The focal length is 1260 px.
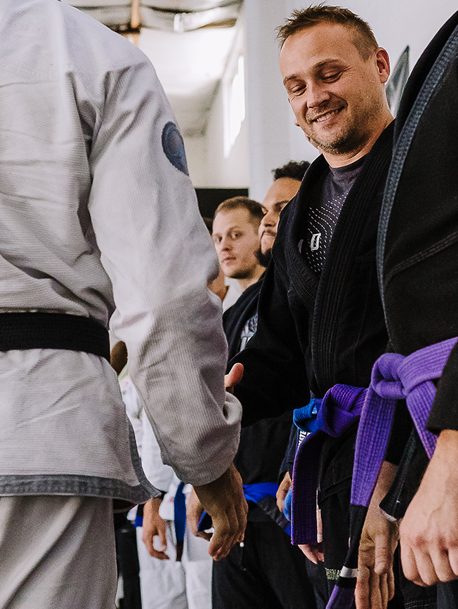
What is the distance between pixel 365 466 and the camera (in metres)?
1.68

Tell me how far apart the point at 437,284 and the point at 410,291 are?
0.04 m

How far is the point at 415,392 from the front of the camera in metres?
1.41

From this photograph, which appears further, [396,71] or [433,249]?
[396,71]

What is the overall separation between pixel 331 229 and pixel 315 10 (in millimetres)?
441

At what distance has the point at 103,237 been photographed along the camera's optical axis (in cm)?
151

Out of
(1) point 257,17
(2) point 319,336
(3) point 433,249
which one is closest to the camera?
(3) point 433,249

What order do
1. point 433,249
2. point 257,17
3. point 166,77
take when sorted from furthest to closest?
point 166,77
point 257,17
point 433,249

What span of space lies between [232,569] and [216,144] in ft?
28.8

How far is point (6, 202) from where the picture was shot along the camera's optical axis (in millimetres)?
1502

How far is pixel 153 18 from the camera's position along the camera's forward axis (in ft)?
32.6

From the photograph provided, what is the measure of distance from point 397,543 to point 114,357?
285cm

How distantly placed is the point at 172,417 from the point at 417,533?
0.41 m

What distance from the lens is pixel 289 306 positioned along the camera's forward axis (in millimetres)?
2371

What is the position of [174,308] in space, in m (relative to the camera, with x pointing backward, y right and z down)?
(-1.49, -0.06, 0.00)

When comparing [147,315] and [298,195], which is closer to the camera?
[147,315]

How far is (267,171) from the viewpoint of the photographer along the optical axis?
761cm

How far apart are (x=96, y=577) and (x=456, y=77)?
70cm

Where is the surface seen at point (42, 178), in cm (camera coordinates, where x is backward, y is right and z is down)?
(-151, -22, -15)

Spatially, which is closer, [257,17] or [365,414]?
[365,414]

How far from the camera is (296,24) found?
7.97ft

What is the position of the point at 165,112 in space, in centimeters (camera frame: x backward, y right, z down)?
(-158, -8, -24)

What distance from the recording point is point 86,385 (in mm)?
1485
